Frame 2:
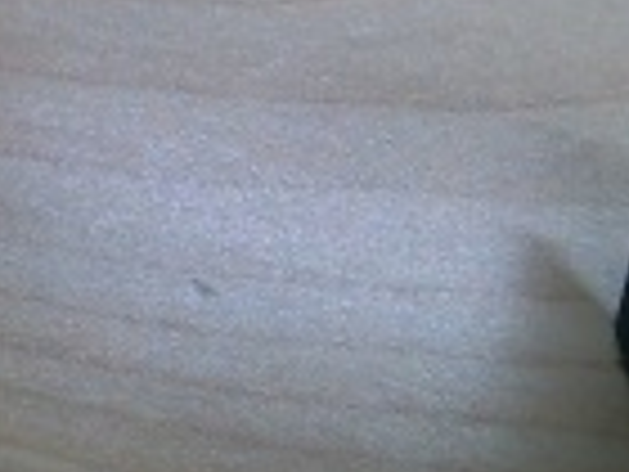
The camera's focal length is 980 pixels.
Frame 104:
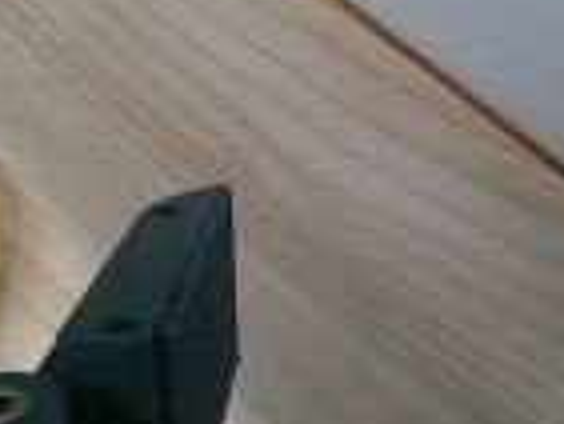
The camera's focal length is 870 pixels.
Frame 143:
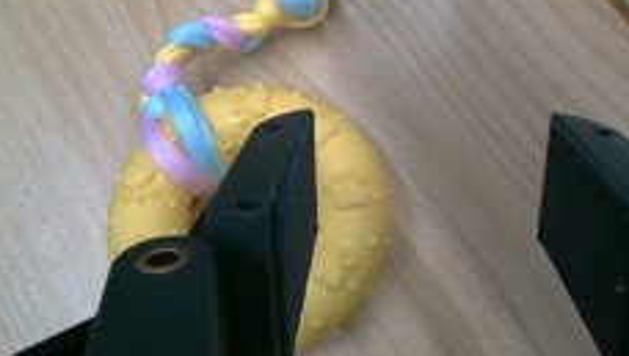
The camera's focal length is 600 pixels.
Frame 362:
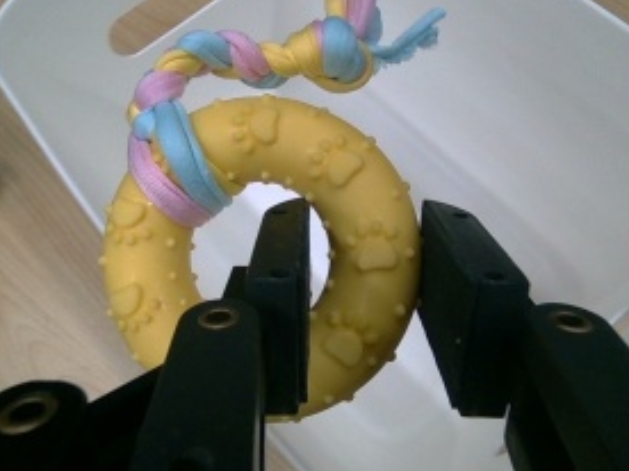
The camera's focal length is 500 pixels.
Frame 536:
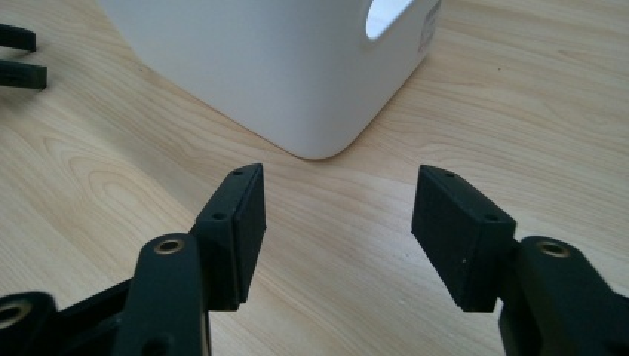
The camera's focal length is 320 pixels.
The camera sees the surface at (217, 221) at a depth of 7.2 cm.
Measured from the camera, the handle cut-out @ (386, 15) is 17.9 cm away.
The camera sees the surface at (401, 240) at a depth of 20.2 cm.
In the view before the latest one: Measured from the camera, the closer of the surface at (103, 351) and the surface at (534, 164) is the surface at (534, 164).
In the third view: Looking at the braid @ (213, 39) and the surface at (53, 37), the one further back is the surface at (53, 37).
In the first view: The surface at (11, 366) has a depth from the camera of 9.3 cm.
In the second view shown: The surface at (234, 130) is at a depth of 19.1 cm.
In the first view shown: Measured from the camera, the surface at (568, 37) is 12.0 cm away.
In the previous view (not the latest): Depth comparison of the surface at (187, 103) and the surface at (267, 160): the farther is the surface at (187, 103).
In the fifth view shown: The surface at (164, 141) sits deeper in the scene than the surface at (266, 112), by 6.3 cm.
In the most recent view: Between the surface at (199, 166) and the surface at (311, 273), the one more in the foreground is the surface at (311, 273).
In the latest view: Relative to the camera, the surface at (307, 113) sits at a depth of 18.8 cm.
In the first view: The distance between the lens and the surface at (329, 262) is 10.4 cm.
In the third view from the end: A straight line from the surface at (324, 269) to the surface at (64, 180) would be 8.5 cm long.
